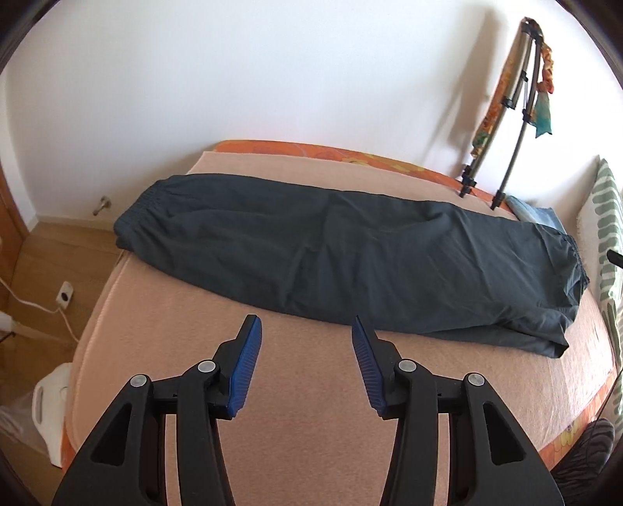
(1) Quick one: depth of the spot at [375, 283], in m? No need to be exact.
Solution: about 0.22 metres
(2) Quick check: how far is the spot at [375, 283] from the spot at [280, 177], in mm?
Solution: about 230 millimetres
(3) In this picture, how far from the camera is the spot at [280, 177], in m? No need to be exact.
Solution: about 0.36 metres
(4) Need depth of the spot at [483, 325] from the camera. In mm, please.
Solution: about 194 millimetres
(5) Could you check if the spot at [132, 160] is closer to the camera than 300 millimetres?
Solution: no
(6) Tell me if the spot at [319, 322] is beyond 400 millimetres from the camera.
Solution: no
